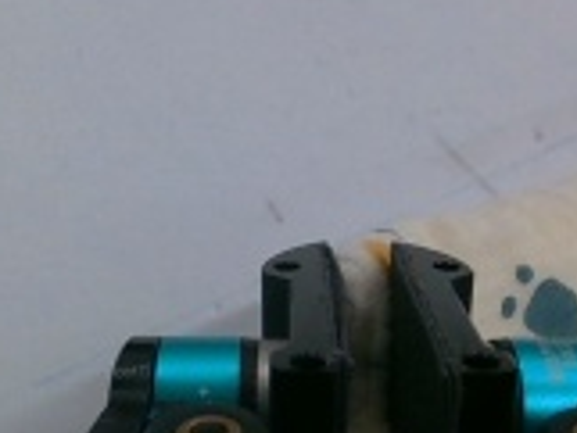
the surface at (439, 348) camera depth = 8.1 cm
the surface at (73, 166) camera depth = 15.0 cm
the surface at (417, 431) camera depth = 8.7 cm
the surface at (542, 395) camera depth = 7.8 cm
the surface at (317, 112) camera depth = 16.8 cm
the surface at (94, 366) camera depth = 12.6 cm
